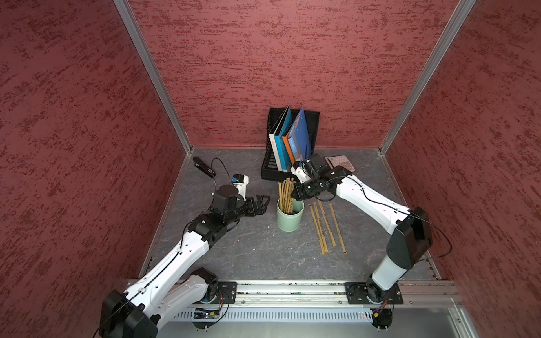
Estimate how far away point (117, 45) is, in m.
0.714
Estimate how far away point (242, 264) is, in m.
0.823
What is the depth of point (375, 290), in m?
0.657
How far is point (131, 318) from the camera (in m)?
0.377
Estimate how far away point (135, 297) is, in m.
0.405
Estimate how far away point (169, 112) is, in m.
1.038
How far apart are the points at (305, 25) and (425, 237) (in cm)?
79.0
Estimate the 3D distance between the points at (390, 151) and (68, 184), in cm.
140.3
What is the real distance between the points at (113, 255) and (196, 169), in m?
0.525
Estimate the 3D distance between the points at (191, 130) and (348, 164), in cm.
90.9
